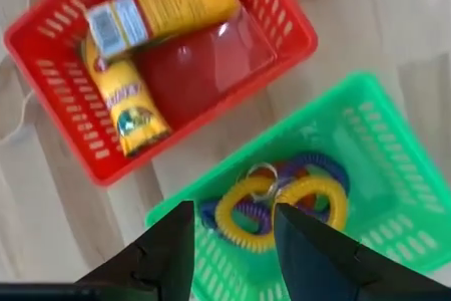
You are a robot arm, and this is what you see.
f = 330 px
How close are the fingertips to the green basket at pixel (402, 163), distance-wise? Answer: ~12.9 cm
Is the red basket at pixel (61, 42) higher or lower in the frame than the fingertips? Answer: higher
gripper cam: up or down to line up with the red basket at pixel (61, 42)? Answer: up
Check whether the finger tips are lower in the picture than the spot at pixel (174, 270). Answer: no
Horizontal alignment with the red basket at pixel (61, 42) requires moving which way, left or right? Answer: left
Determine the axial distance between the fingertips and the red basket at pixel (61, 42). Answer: ~14.1 cm
